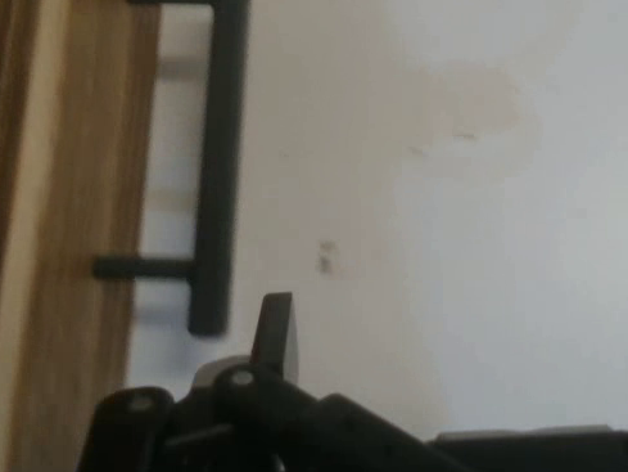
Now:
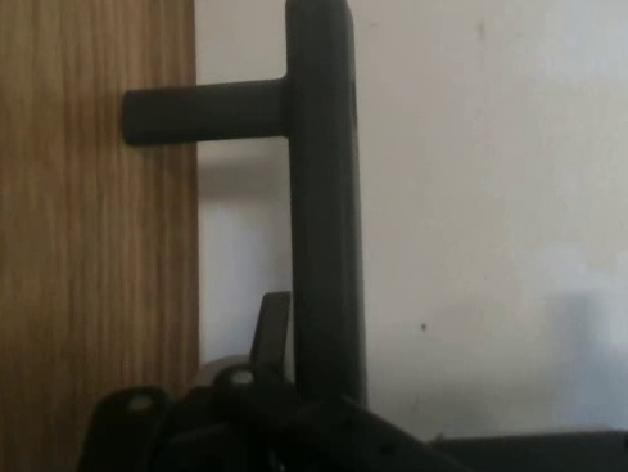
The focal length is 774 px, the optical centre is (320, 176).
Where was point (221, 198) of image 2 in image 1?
[168, 77]
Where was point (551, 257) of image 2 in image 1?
[356, 122]
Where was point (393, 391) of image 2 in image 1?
[258, 191]
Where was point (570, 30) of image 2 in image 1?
[379, 2]
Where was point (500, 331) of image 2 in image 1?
[323, 160]
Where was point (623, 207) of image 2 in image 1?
[398, 97]
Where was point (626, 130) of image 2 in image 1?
[403, 57]
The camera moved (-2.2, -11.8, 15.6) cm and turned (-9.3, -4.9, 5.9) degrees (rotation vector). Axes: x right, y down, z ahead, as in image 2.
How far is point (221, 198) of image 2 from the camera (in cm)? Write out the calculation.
Match in image 1: (168, 77)
Lens distortion: small
With the camera's turn undone = (168, 77) rotated by (9.3, 4.9, -5.9) degrees = (216, -39)
Parallax in y = -39 − 198 = -237 px
Pixels from centre = -39 − 176 = -215 px
Depth = (focal length × move down − pixels from centre × move ahead) ÷ parallax = (774 × (-11.8) − (-215) × 15.6) ÷ (-237) = (-9133.2 − (-3354)) ÷ (-237) = -5779.2 ÷ (-237) = 24.4 cm
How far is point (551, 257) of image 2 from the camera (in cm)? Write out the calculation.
Match in image 1: (356, 122)
Lens distortion: small
With the camera's turn undone = (356, 122) rotated by (9.3, 4.9, -5.9) degrees = (412, -15)
Parallax in y = -15 − 257 = -272 px
Pixels from centre = -15 − 176 = -191 px
Depth = (focal length × move down − pixels from centre × move ahead) ÷ parallax = (774 × (-11.8) − (-191) × 15.6) ÷ (-272) = (-9133.2 − (-2979.6)) ÷ (-272) = -6153.6 ÷ (-272) = 22.6 cm
